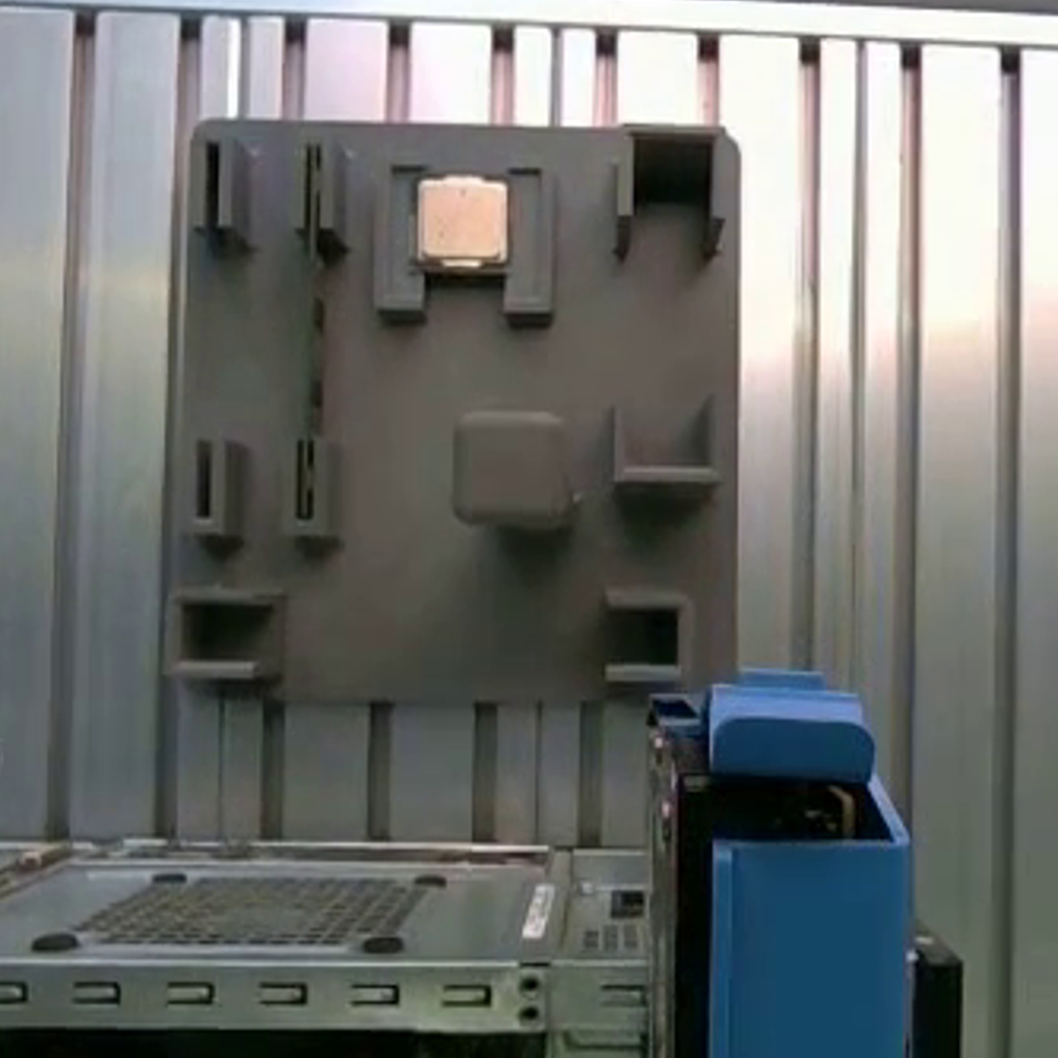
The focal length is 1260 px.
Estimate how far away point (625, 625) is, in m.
0.446
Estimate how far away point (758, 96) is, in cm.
48.5
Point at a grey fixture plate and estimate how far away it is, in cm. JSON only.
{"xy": [473, 353], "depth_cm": 46.7}
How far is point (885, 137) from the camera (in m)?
0.488
